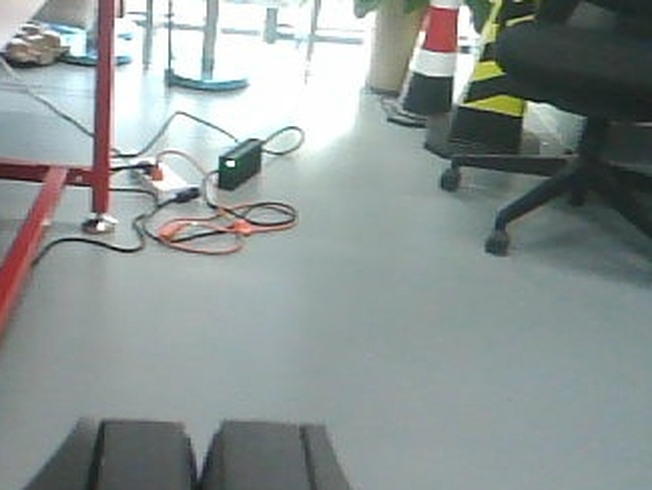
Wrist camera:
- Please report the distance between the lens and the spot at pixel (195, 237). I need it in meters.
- 2.40 metres
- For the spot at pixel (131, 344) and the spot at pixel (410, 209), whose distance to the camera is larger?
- the spot at pixel (410, 209)
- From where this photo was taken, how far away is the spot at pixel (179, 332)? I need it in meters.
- 1.96 metres
